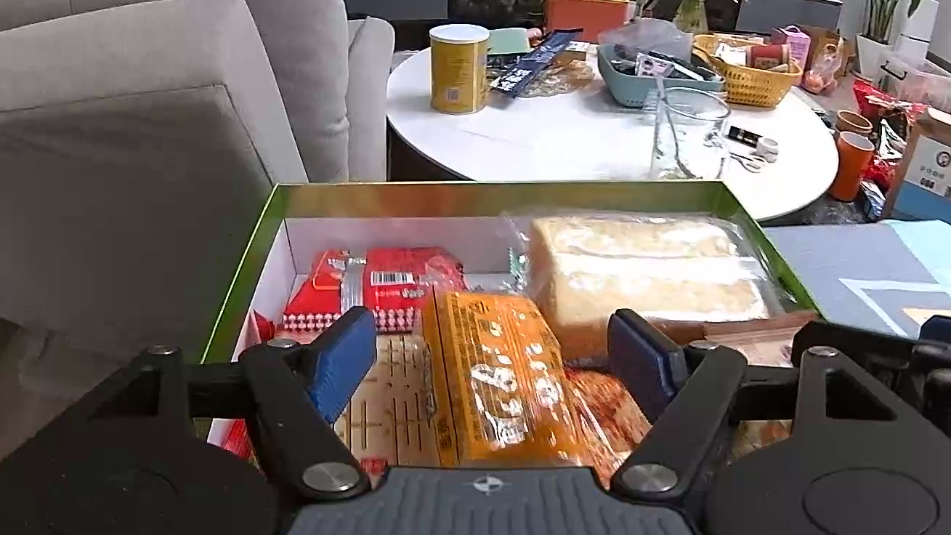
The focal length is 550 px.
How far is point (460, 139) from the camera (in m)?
0.704
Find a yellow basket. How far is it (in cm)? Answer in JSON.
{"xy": [748, 86], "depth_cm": 81.6}
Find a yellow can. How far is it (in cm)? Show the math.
Location: (458, 46)
Edges: (431, 69), (486, 69)
Size in the image = 486 - 431 = 55 px
True size ≈ 7.7 cm
Depth = focal length * true size / size in the image = 550 * 7.7 / 55 = 77.0 cm
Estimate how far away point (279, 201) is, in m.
0.292
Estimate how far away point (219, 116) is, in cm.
25.2
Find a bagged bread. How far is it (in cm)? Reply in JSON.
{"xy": [676, 270], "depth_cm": 22.8}
